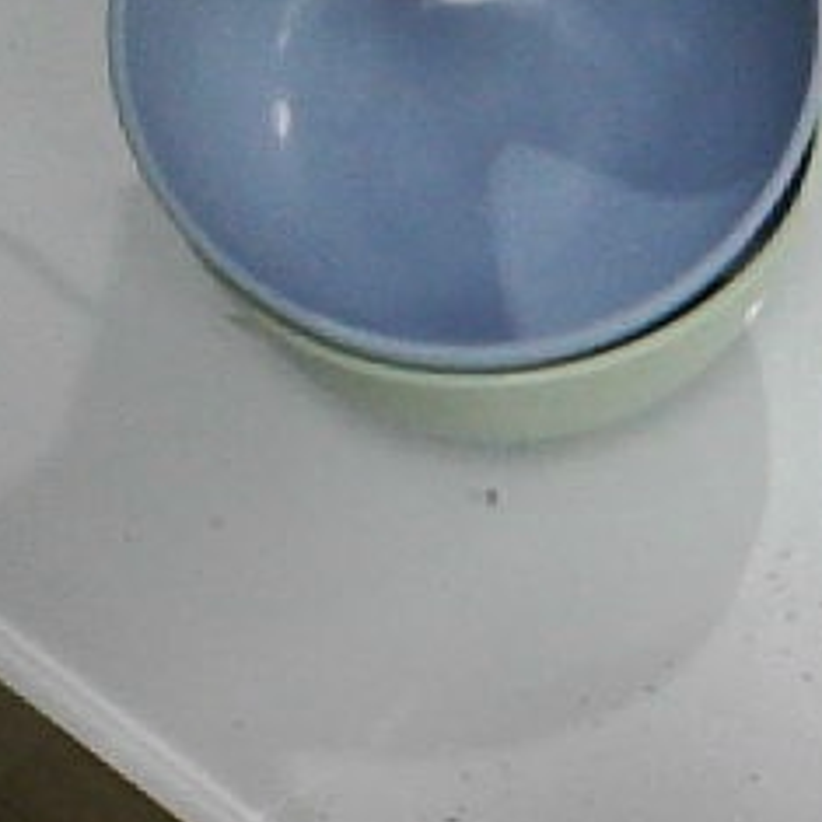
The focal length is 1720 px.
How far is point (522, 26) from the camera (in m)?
0.392
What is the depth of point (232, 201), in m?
0.349
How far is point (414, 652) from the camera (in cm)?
36.2
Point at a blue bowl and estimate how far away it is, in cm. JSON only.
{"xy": [484, 127], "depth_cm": 39.1}
